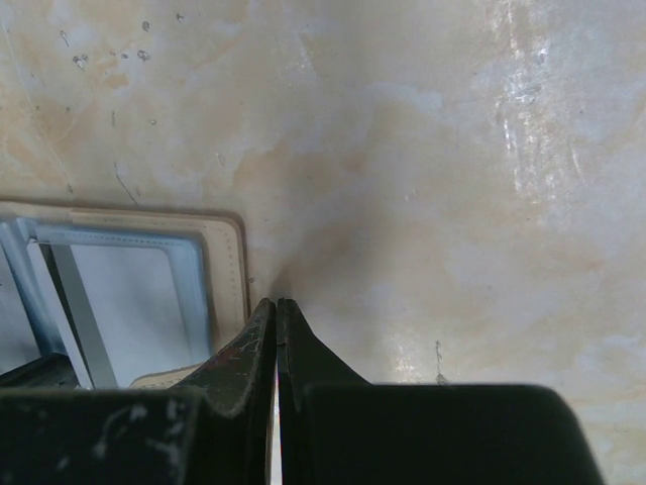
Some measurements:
For my depth test, please say which of point (x=94, y=117) and point (x=597, y=89) is the farther object.
=> That would be point (x=94, y=117).
Camera-wise, point (x=302, y=173) or point (x=27, y=349), which is closer?
=> Point (x=302, y=173) is closer to the camera.
distance from camera to point (x=587, y=105)?
=> Estimated at 110 millimeters.
